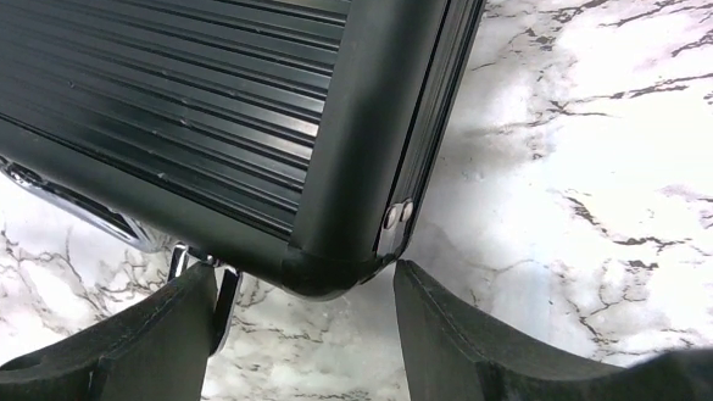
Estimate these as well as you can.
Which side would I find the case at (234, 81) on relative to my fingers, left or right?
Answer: left
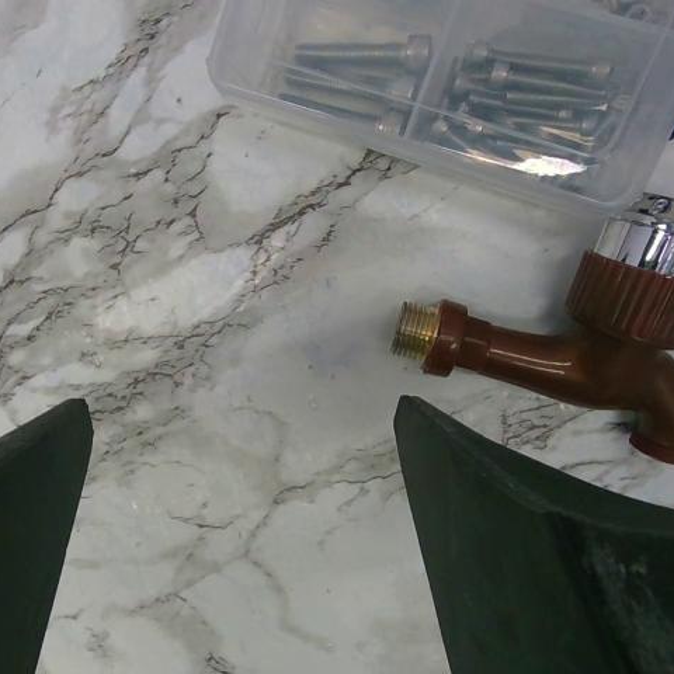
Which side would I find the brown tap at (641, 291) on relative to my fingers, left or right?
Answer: right
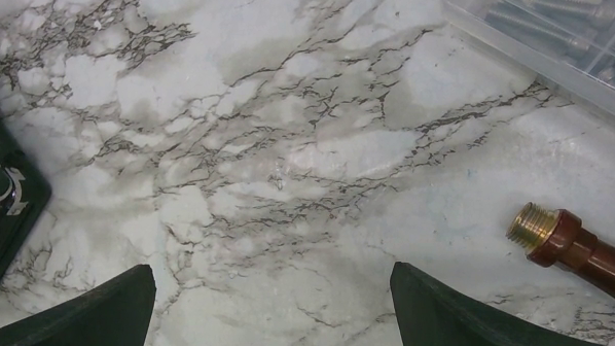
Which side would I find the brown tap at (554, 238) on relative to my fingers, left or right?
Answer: right
